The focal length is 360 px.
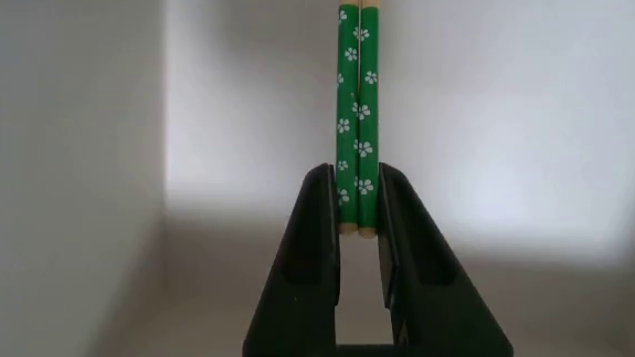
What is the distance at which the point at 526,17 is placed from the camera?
19.1 cm

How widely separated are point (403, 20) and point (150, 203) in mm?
183

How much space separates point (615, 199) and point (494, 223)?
0.258 feet

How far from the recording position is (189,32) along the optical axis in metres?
0.201

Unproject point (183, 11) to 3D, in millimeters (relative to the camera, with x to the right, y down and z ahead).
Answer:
(-72, -90, 197)

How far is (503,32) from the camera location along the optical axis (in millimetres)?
194

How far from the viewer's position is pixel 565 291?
259 millimetres

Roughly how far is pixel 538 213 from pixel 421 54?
13.3 cm

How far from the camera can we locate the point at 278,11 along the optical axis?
195 mm

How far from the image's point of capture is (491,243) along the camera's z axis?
24.4cm

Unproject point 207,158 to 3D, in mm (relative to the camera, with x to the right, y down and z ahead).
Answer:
(-70, -13, 232)

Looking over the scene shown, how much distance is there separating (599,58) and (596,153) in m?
0.057

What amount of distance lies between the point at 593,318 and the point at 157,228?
0.323 metres

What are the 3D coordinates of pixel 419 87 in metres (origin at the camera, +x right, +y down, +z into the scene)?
(0.058, -0.052, 0.204)

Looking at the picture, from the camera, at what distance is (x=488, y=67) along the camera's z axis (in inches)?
7.89

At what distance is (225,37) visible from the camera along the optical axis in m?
0.201

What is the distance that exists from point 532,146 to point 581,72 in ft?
0.156

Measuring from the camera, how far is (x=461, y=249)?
0.803 ft
